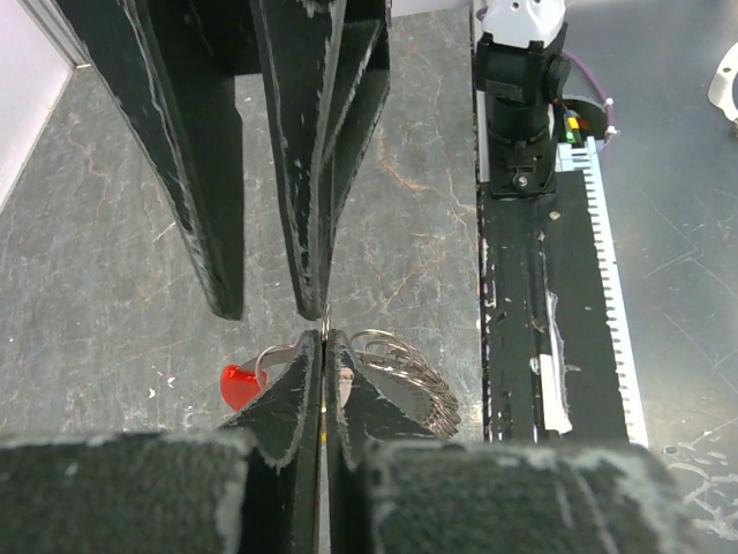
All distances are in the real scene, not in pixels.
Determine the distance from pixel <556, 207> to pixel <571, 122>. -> ~0.126 m
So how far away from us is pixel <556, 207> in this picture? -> ~0.555 m
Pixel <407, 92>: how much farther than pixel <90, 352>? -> ~0.118 m
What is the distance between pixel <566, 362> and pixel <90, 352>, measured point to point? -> ~0.522 m
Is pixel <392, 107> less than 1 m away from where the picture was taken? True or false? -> true
